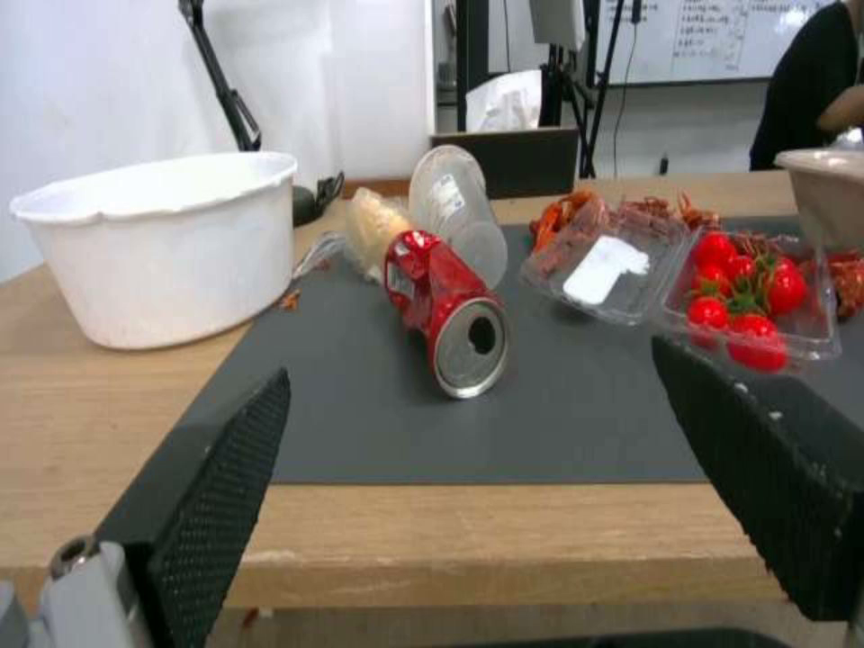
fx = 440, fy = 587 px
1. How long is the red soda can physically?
13.4 centimetres
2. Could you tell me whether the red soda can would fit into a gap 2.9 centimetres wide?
nope
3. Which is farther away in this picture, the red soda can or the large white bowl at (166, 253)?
the large white bowl
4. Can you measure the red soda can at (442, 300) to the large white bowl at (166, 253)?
21.5 centimetres
